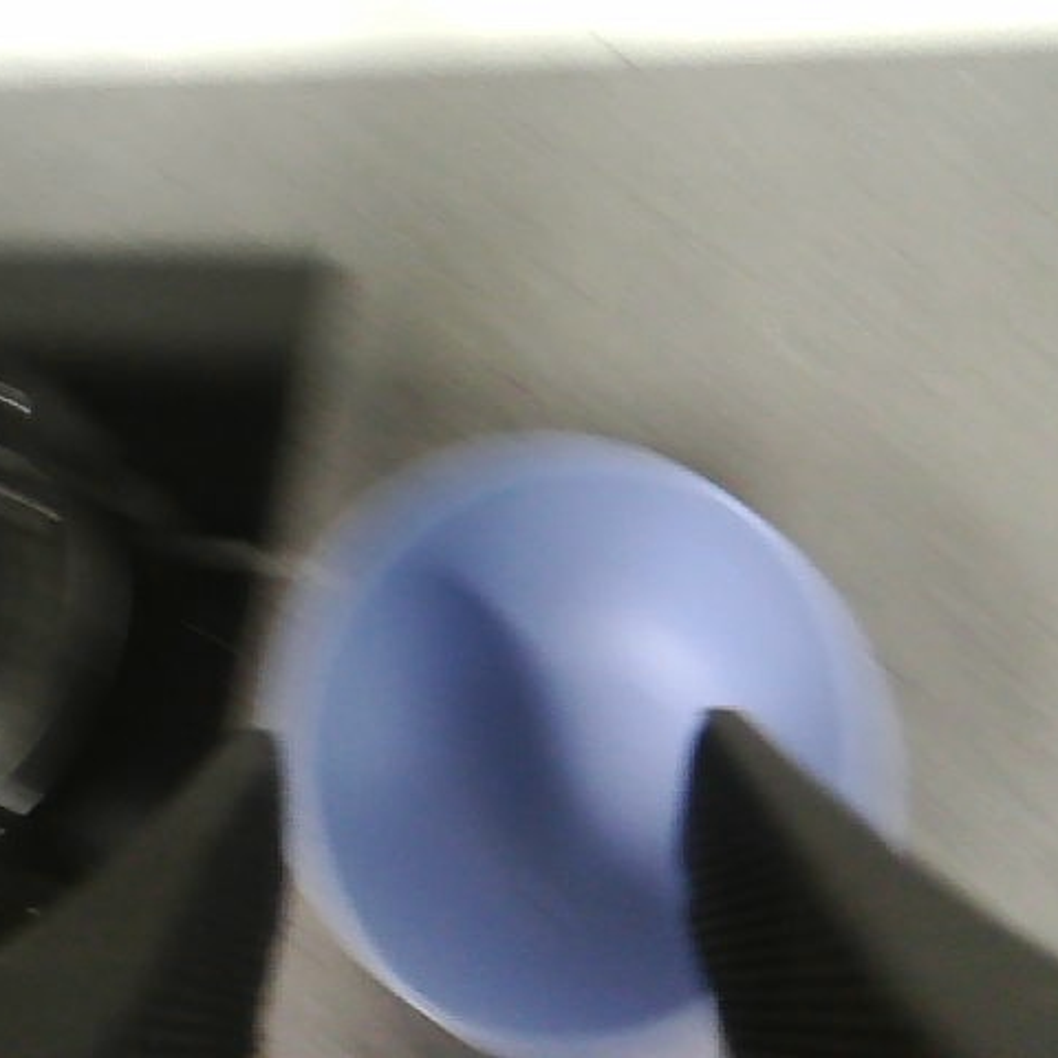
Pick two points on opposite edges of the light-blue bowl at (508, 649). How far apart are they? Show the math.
Actual span ≈ 14.7 cm
Edges: (372, 971), (759, 519)
Span in the image = √((759 − 372)² + (971 − 519)²) = 595 px
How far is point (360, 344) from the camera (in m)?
0.430
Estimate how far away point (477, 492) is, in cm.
30.6
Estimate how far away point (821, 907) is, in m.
0.077
